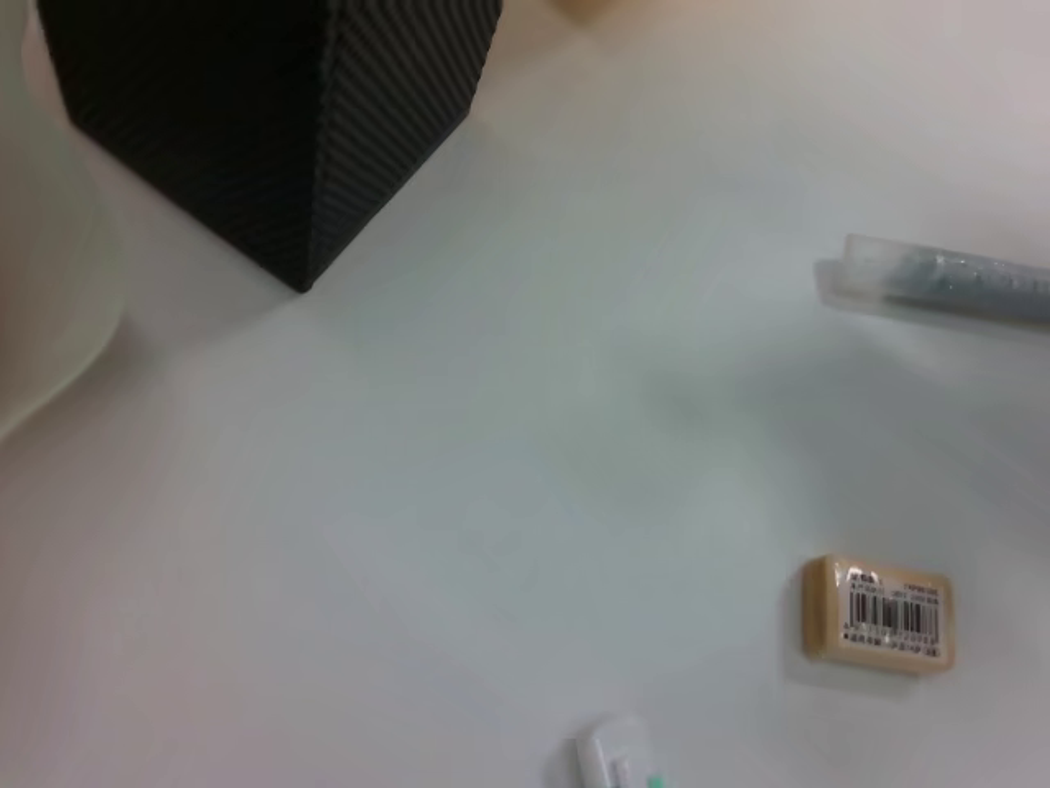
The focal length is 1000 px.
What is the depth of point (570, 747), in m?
0.214
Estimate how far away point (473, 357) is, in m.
0.239
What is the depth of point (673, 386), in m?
0.248
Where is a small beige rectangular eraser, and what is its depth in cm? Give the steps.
Location: (870, 614)
Edges: (803, 603), (954, 626)
Size in the image = sqrt((954 - 803)**2 + (626 - 603)**2) = 153 px
Real size ~ 3.4 cm
Distance = focal length * real size / size in the image = 1000 * 3.4 / 153 = 22.2 cm
